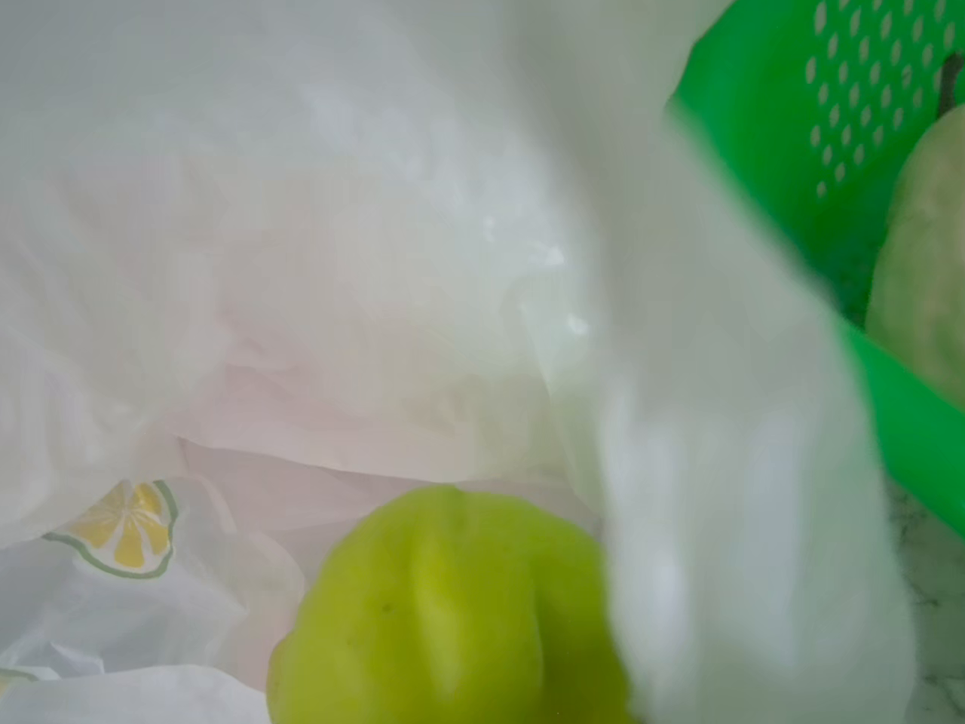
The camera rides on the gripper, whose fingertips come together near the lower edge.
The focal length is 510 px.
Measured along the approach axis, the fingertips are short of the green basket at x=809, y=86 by 10.8 cm.
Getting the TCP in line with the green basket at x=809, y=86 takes 10.2 cm to the right and 10.5 cm up.
